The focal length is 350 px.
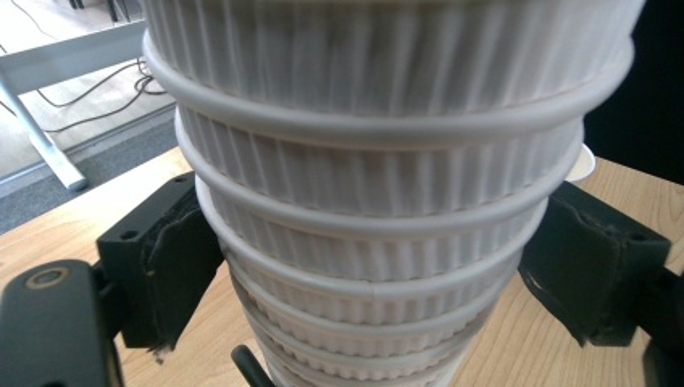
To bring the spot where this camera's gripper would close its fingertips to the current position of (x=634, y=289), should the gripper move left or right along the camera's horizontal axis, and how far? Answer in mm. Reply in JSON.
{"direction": "right", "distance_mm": 52}

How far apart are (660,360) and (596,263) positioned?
0.018 metres

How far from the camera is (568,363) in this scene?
24.7 cm

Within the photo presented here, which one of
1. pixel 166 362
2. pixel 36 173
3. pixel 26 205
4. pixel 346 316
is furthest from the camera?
pixel 36 173

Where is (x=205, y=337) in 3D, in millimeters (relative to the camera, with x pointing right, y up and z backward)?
(-102, -108, -261)

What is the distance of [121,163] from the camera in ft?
4.811

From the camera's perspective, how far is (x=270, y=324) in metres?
0.077

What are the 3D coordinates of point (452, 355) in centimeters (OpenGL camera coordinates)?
(2.6, -3.8, -8.3)

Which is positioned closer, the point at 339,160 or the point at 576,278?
the point at 339,160

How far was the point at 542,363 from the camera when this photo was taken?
247 mm

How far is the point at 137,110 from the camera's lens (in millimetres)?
1760

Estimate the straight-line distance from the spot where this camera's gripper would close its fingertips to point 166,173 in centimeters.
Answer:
36.4

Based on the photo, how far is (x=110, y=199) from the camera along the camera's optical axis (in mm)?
374

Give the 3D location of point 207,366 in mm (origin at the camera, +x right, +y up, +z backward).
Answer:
(-95, -122, -246)

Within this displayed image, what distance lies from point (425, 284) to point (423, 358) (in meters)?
0.030

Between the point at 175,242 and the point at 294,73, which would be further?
the point at 175,242

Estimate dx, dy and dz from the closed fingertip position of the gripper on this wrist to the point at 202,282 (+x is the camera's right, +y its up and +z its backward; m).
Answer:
(-0.039, -0.026, 0.023)

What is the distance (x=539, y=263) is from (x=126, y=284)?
0.090 metres

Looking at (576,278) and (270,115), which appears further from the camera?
(576,278)

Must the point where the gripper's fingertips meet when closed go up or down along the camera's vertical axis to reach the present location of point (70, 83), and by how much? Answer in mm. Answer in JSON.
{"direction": "up", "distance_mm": 618}

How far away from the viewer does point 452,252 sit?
5.4 centimetres

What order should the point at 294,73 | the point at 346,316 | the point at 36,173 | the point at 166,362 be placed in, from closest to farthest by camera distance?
the point at 294,73, the point at 346,316, the point at 166,362, the point at 36,173

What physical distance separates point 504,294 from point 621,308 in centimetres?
24.1

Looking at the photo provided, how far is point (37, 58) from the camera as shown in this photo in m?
1.340

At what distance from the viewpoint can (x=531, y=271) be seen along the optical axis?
8.5 centimetres

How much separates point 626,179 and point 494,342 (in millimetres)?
278
